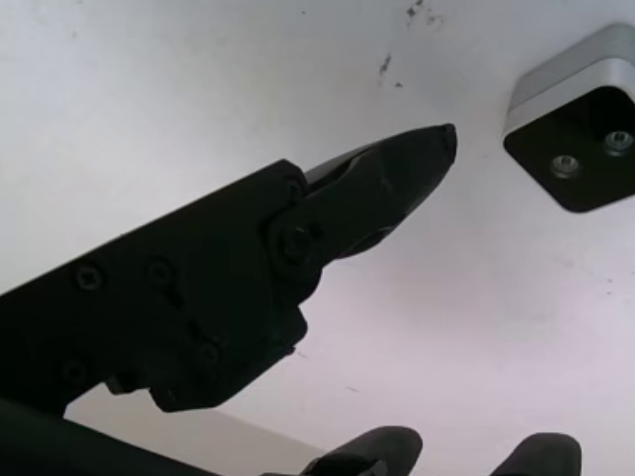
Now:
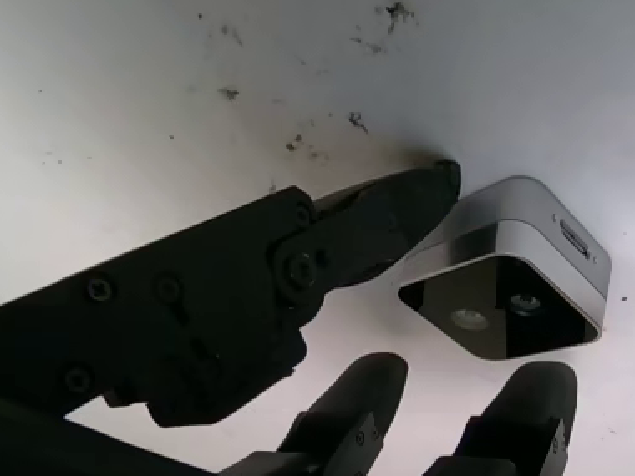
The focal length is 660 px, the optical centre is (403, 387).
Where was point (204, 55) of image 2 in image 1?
out of view
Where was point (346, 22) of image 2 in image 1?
out of view
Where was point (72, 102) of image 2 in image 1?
out of view
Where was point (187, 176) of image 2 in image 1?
[311, 52]
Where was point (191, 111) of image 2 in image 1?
out of view
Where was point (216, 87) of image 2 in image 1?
out of view
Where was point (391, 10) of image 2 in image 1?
out of view
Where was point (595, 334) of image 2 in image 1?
out of view
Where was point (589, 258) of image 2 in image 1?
out of view
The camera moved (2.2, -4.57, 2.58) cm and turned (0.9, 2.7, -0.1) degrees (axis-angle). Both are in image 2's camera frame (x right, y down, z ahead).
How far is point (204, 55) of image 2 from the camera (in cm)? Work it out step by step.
Same point in image 1: out of view, so can't triangulate
Estimated depth ≈ 14.9 cm
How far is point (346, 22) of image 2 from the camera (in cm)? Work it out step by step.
Same point in image 1: out of view, so can't triangulate
Estimated depth ≈ 13.2 cm
